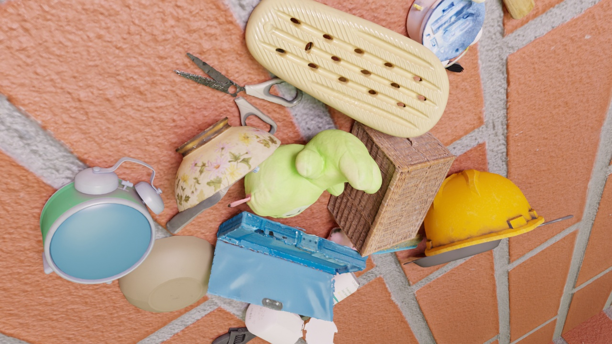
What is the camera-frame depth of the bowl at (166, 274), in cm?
67.3
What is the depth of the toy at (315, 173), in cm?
58.2
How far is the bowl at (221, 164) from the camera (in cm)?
51.9
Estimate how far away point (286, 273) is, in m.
0.62
